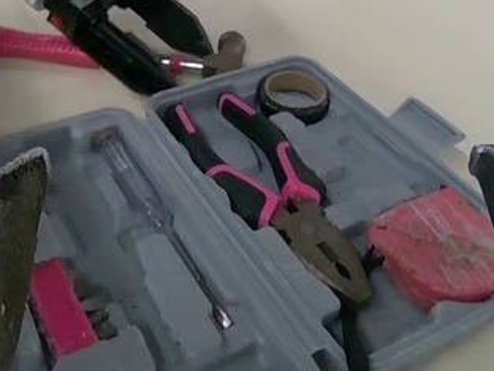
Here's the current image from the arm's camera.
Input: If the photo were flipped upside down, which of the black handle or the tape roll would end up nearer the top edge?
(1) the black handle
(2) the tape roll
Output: (1) the black handle
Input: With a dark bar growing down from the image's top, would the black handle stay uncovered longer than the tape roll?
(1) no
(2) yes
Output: (2) yes
